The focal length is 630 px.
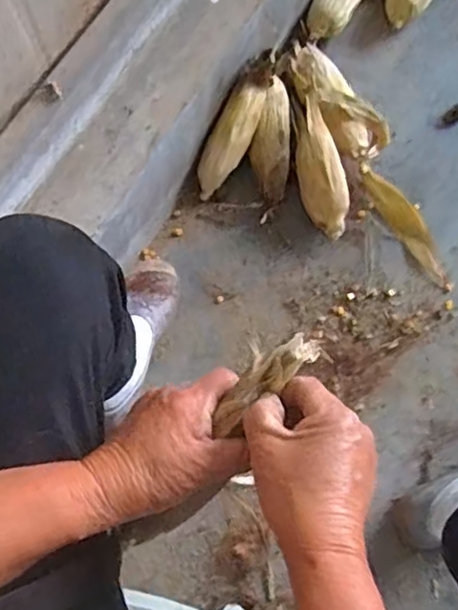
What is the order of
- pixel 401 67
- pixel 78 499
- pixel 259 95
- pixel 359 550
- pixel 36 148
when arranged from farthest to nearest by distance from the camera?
1. pixel 401 67
2. pixel 259 95
3. pixel 36 148
4. pixel 78 499
5. pixel 359 550

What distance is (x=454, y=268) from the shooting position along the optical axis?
863mm

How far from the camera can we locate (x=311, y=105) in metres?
0.803

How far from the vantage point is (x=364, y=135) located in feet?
2.789

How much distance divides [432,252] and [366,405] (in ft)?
0.757

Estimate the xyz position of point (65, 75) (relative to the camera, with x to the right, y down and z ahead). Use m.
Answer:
(-0.165, -0.232, 0.638)

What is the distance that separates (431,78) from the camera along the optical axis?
36.14 inches

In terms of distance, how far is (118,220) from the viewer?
2.415 feet

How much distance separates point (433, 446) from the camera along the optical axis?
813 mm

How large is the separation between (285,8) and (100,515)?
676 millimetres

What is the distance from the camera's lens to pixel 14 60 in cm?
59.2

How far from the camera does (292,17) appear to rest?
860 millimetres

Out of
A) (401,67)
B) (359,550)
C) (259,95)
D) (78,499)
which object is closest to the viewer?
(359,550)

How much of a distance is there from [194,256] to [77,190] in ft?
0.704

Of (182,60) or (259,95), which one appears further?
(259,95)

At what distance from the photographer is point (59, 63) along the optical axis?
0.641m

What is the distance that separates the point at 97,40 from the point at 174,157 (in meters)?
0.167

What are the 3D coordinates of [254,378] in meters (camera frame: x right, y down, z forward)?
(0.016, 0.046, 0.393)

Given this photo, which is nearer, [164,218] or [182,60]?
[182,60]

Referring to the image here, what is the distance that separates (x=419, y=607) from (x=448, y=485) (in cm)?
15.8

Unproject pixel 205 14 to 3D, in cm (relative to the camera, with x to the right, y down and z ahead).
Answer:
(-2.8, -34.1, 73.7)

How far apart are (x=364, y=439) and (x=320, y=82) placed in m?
0.582
